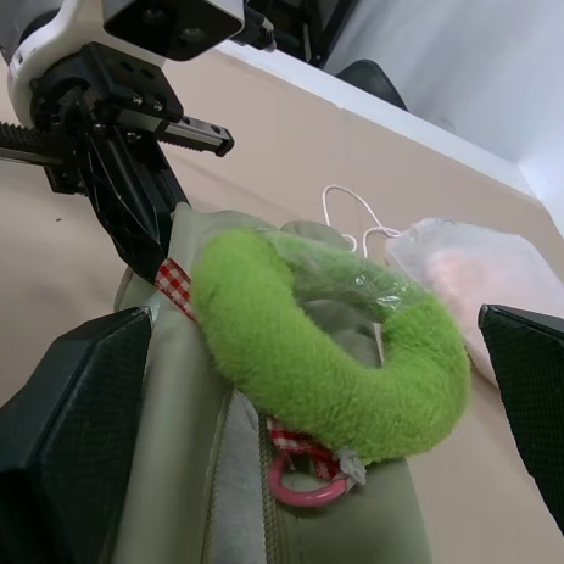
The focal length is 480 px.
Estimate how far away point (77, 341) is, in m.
0.08
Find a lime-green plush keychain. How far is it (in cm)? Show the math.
Pixel: (391, 411)
Endpoints: (192, 275), (461, 410)
Size in the image = sqrt((461 - 192)**2 + (410 - 275)**2) = 301 px
Real size ~ 6.7 cm
Depth = focal length * real size / size in the image = 480 * 6.7 / 301 = 10.7 cm
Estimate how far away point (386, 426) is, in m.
0.10
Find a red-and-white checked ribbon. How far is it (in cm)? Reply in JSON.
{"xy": [172, 280], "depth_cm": 12.0}
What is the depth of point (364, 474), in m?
0.10
